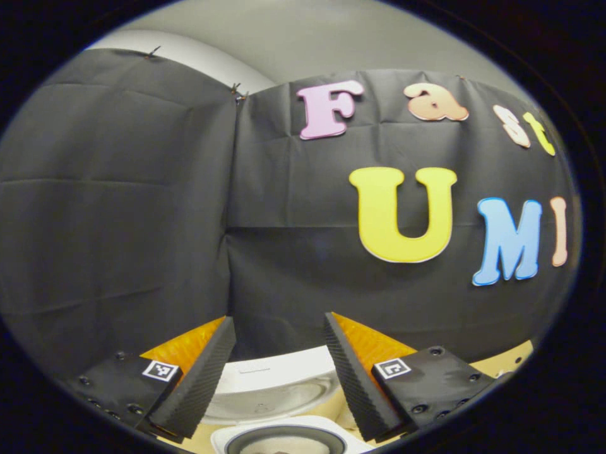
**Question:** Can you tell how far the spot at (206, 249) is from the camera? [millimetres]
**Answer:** 724 millimetres

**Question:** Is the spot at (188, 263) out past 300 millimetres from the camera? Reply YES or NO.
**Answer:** YES

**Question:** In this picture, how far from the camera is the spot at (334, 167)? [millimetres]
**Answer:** 688 millimetres

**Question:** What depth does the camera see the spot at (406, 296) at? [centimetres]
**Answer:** 57.4 centimetres

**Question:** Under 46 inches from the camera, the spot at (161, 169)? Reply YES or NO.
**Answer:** YES

